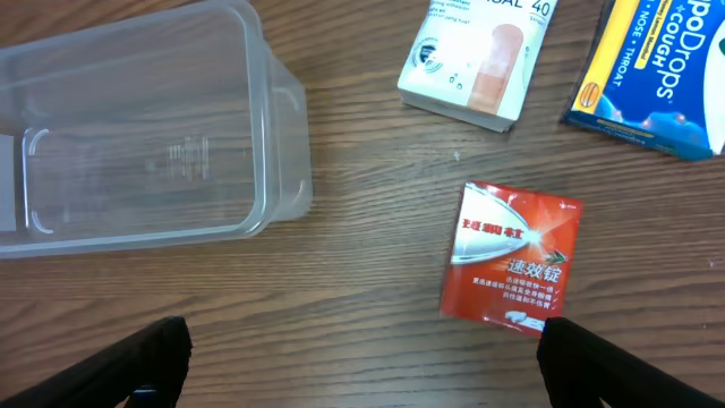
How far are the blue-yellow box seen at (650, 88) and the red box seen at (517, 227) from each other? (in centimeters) Somewhere around 10.8 cm.
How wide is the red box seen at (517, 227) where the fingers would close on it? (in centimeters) About 6.9 cm.
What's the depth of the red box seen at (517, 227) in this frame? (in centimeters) I'd say 22.6 cm.
